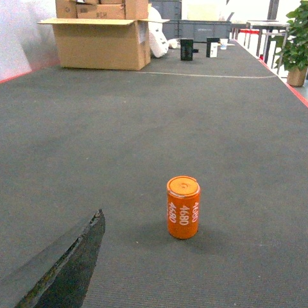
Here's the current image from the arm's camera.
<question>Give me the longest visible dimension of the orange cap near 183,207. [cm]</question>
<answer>9.0 cm</answer>
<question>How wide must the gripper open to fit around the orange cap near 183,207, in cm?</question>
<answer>4.3 cm</answer>
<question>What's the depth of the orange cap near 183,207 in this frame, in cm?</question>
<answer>33.5 cm</answer>
